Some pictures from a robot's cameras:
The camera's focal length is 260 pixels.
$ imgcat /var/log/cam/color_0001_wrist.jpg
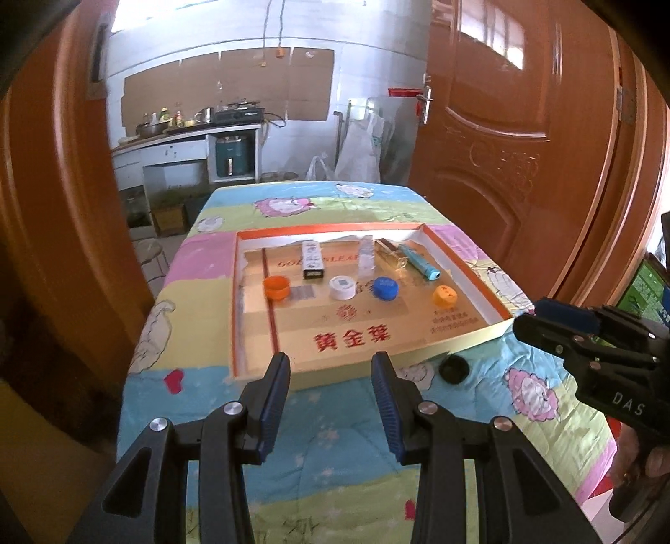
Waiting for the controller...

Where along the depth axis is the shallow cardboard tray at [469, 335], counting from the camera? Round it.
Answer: 9 inches
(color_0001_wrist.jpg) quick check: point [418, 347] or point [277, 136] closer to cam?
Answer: point [418, 347]
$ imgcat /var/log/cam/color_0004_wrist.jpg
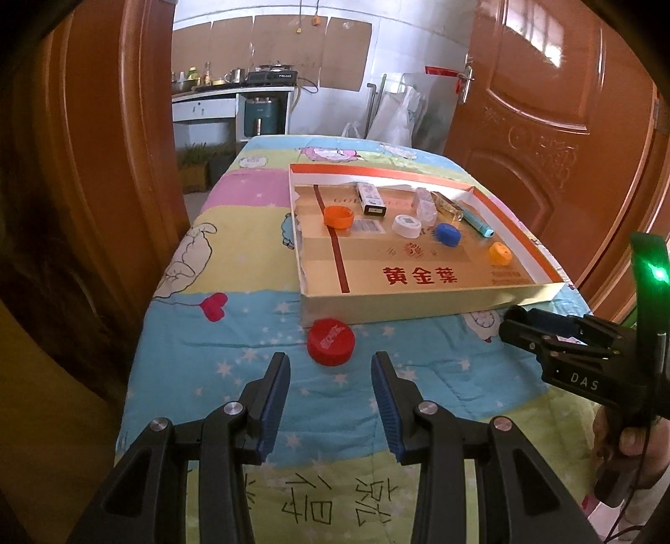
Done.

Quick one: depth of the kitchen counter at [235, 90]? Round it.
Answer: 42 inches
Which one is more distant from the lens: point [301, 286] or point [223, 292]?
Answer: point [223, 292]
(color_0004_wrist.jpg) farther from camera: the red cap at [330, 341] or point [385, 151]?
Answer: point [385, 151]
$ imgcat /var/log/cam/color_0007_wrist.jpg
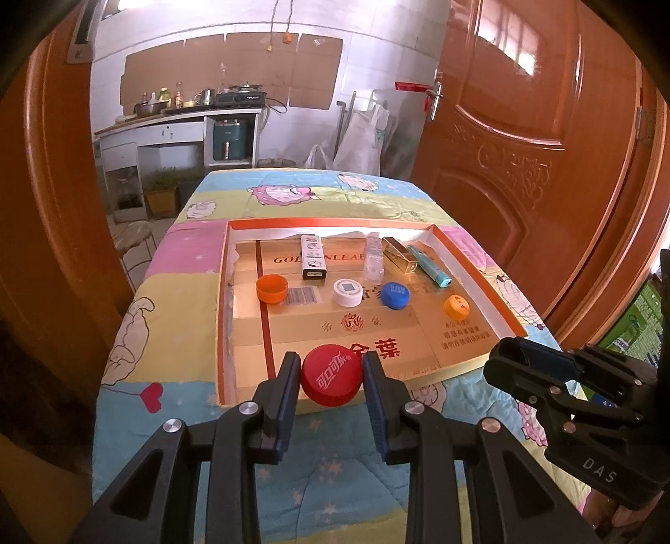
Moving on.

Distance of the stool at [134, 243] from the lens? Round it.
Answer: 34 inches
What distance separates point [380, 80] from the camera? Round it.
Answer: 60 inches
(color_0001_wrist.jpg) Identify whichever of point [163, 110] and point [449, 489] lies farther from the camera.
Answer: point [163, 110]
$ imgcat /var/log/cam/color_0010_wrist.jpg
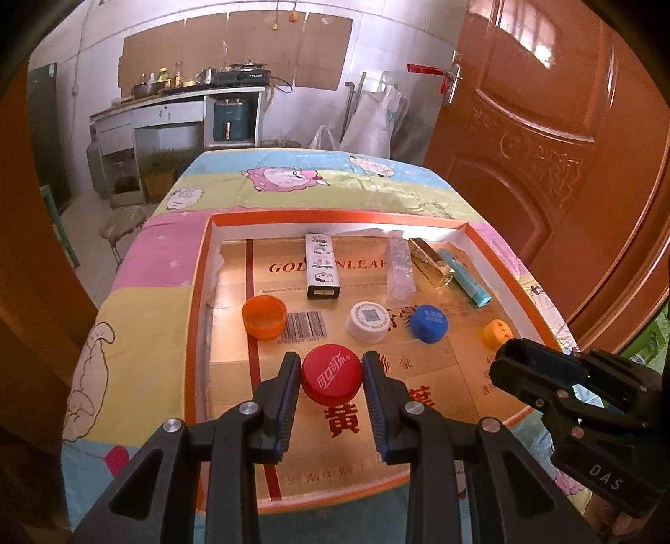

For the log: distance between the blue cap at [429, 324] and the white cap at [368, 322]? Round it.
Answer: 2 inches
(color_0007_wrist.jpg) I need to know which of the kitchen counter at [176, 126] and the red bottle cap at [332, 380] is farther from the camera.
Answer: the kitchen counter
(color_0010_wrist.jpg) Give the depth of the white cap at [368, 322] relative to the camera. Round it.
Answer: 7 inches
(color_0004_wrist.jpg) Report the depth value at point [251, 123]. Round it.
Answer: 54 inches
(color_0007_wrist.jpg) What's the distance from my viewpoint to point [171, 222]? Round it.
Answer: 58 inches
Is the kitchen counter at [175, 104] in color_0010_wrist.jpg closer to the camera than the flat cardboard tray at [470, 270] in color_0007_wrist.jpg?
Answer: no
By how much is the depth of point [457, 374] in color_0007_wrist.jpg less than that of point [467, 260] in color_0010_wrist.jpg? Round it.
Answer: 3 inches
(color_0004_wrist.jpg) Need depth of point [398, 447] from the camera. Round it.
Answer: 3 inches
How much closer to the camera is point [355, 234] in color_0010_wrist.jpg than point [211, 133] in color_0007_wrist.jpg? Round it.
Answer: 39 inches
